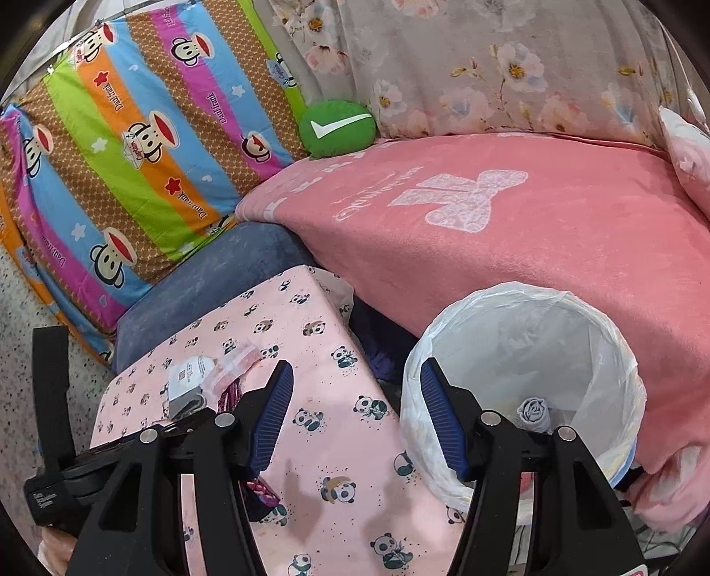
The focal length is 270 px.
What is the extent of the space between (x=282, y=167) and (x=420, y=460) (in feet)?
4.096

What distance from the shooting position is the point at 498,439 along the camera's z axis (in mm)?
66

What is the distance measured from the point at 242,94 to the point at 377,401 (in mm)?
1226

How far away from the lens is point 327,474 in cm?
22.3

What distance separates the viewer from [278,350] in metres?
0.379

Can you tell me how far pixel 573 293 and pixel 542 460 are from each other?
0.898 feet

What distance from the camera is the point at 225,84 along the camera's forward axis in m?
0.772

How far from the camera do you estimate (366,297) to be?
25.48 inches

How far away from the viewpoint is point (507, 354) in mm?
342

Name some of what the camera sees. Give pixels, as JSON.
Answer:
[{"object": "white liner", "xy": [598, 354]}]

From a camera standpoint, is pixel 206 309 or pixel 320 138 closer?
pixel 206 309

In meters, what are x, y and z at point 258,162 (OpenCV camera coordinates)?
(-0.425, -0.585, 1.028)

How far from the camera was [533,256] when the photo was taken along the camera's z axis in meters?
0.290

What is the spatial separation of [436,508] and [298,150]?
1.361m

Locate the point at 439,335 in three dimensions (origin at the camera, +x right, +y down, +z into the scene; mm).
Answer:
(87, 39, 281)

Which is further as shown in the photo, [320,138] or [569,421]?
[320,138]

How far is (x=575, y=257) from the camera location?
0.262 meters

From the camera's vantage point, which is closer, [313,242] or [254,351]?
[254,351]
